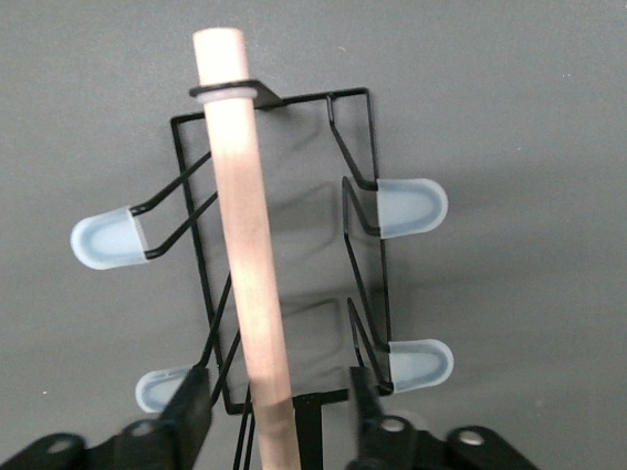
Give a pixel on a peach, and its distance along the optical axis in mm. I can't spot any peach.
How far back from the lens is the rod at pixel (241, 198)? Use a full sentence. The depth at the rod at pixel (241, 198) is 122 millimeters.
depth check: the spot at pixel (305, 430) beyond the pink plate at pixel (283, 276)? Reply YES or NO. I don't see the pink plate anywhere in the frame.
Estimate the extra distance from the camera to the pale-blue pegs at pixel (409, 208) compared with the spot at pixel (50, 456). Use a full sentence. The difference in camera distance, the pale-blue pegs at pixel (409, 208) minus the spot at pixel (50, 456), is 49 millimeters.
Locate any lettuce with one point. No lettuce in view, so I can't say.
